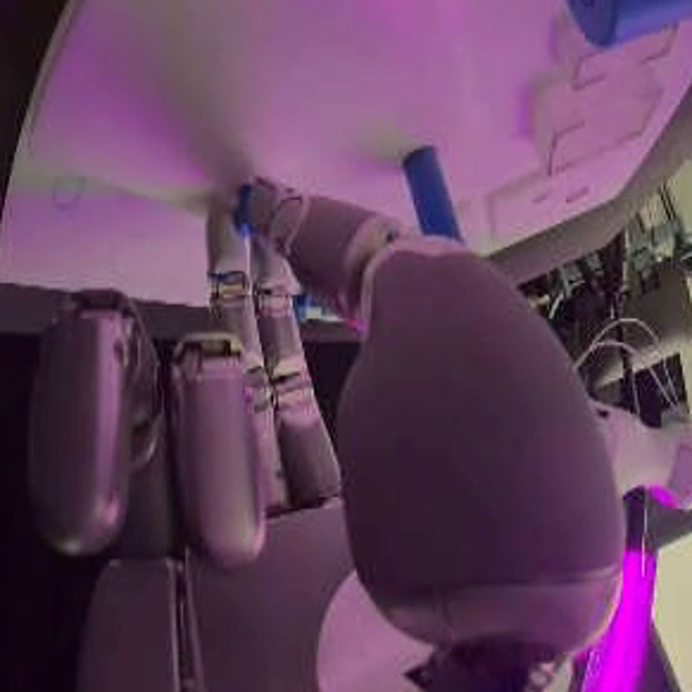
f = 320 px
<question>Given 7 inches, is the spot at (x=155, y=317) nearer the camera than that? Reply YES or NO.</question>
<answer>NO</answer>
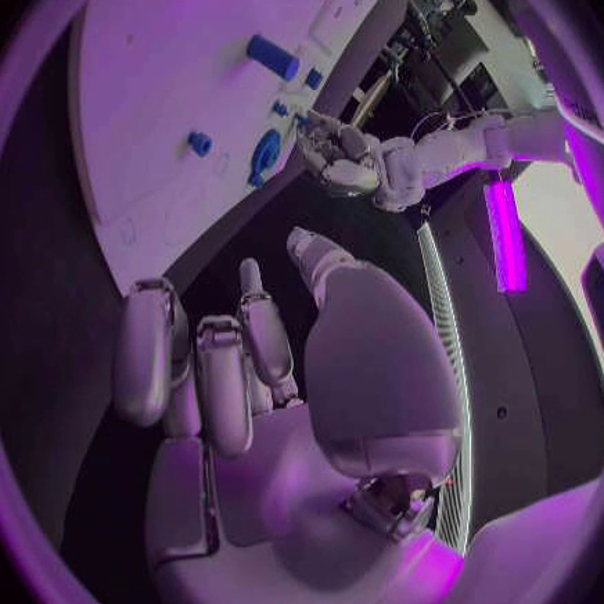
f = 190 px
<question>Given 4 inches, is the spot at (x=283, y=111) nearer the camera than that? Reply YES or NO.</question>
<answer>NO</answer>
